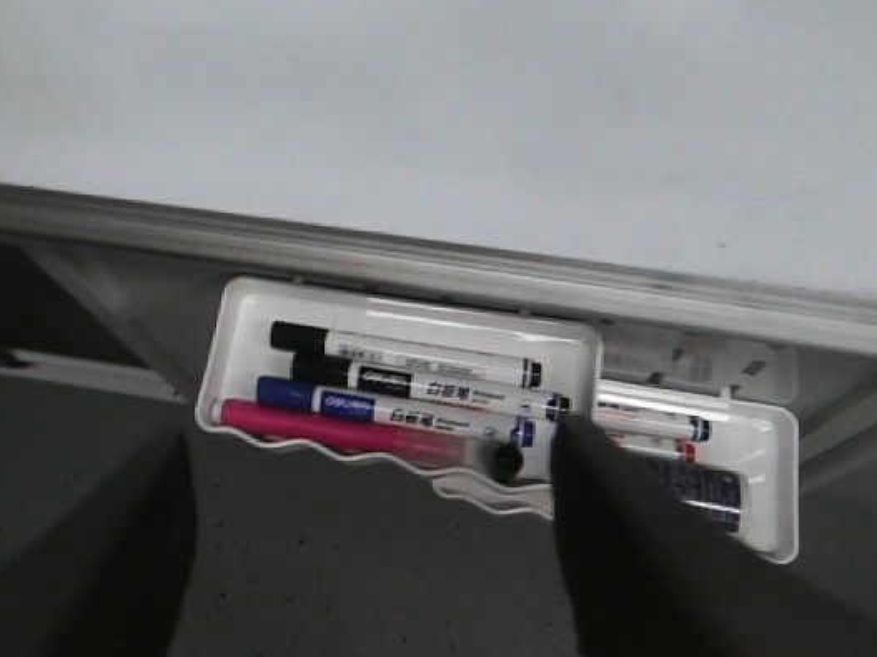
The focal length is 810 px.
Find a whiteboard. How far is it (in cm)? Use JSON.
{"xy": [611, 70], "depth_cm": 24.1}
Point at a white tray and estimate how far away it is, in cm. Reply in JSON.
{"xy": [568, 348], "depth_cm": 41.6}
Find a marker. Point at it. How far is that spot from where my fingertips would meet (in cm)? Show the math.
Where the fingertips would meet: at (377, 478), depth ≈ 11.7 cm
Marker: at (508, 370), depth ≈ 41.2 cm
Ahead = object depth − fingertip depth = 41.2 − 11.7 = 29.5 cm
Right of the fingertips ≈ 6.8 cm
Down from the fingertips ≈ 2.5 cm
Distance = √(ahead² + right² + down²) = √(29.5² + 6.8² + 2.5²) = 30.4 cm
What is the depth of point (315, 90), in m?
0.262
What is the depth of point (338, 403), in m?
0.414
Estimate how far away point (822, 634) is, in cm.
6.6
